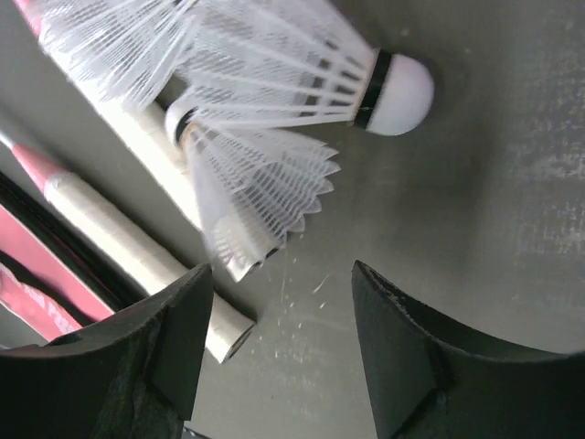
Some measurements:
remaining end effector advance to the white shuttlecock at 119,49 (cm): 6.7
the white shuttlecock at 119,49 sideways distance from gripper (cm): left: 6.7
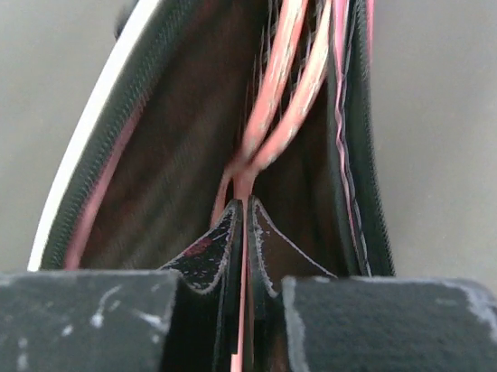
the zipper at 113,116 sideways distance from gripper (cm): left: 3.1
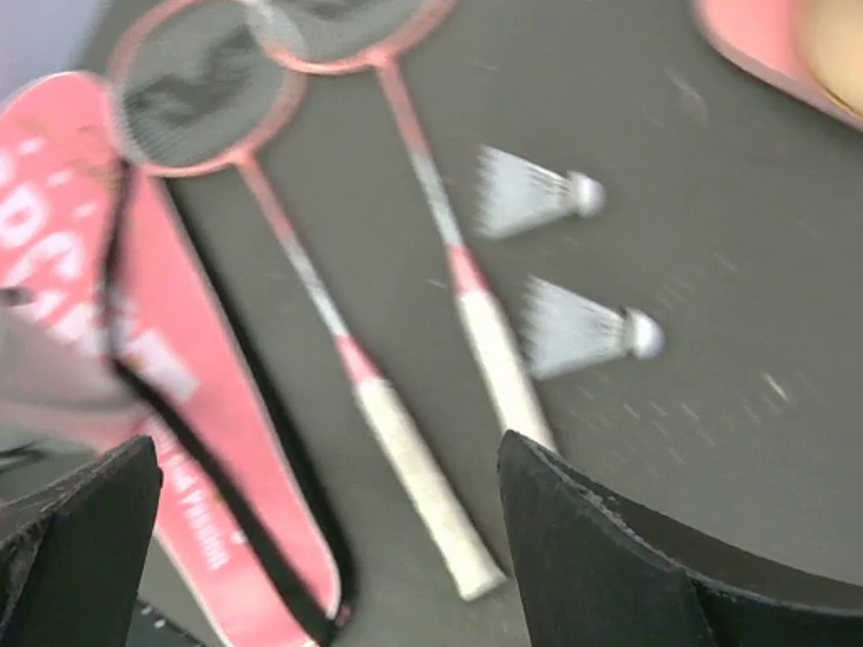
the white shuttlecock at 525,194 sideways distance from gripper (cm): right: 12.9
